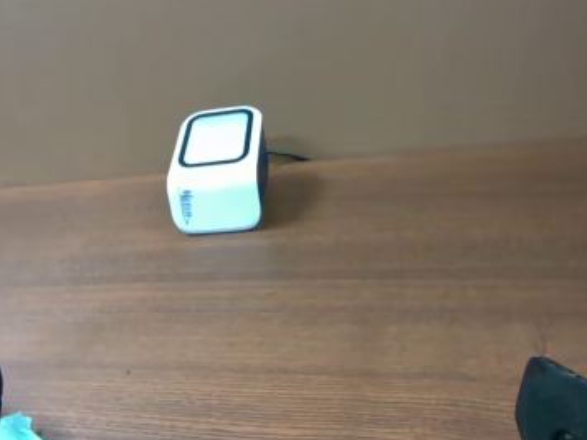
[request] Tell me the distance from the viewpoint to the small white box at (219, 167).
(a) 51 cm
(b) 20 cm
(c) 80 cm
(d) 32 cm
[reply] a
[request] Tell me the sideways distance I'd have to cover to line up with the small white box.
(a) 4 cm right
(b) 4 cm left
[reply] b
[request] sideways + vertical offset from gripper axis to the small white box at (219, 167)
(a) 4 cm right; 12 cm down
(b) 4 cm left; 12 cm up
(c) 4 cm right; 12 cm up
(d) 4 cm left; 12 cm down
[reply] d
